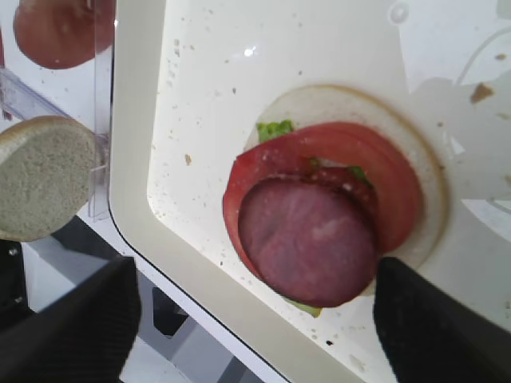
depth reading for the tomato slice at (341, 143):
145 mm
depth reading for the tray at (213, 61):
197 mm
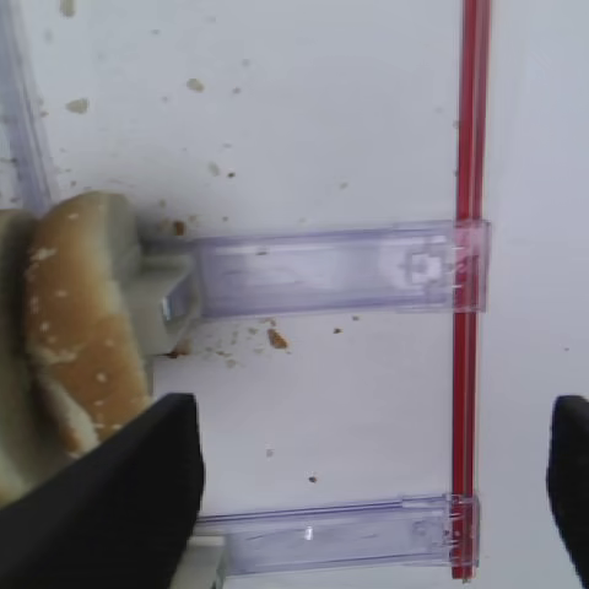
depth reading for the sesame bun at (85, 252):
160 mm
